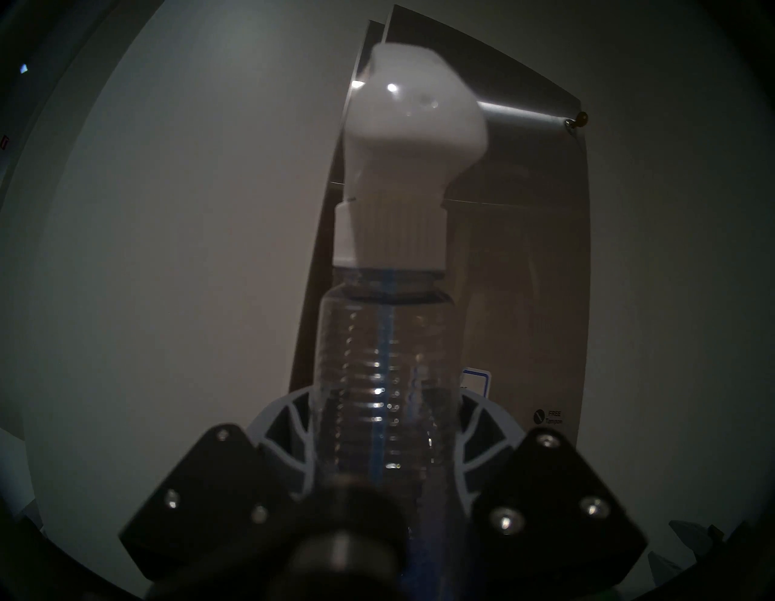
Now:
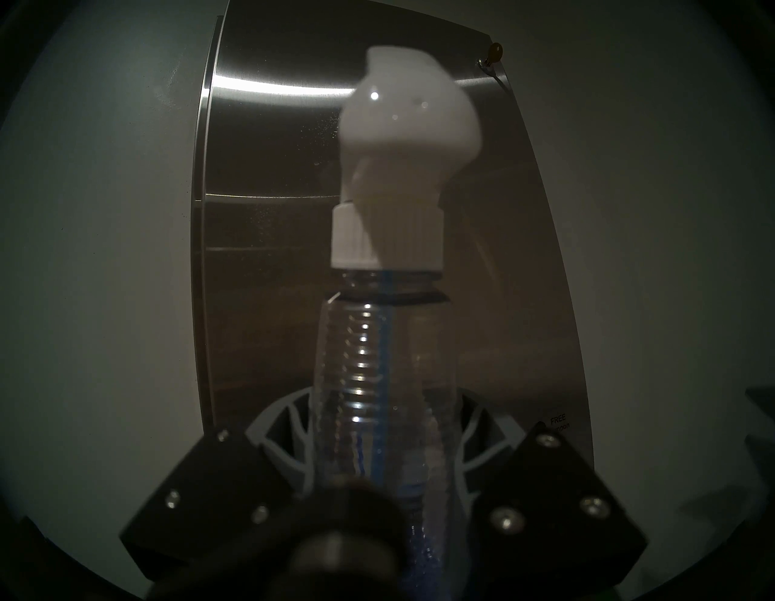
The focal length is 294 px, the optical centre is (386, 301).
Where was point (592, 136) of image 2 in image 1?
[643, 202]
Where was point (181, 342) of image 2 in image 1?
[297, 271]
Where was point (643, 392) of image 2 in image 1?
[628, 431]
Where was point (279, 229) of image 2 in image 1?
hidden
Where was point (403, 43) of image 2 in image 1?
[512, 93]
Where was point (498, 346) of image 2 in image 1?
[525, 341]
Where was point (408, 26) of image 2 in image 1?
[518, 79]
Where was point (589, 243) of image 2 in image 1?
[615, 291]
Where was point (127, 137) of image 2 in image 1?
[284, 103]
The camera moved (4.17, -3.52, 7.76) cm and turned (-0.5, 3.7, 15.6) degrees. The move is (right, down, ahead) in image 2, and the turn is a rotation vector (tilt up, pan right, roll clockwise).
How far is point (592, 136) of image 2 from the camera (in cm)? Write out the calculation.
Match in image 1: (643, 202)
Lens distortion: too large to triangulate
Depth by eye ≈ 45.3 cm
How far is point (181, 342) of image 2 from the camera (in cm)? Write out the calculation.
Match in image 1: (297, 271)
Lens distortion: too large to triangulate
Depth by eye ≈ 20.4 cm
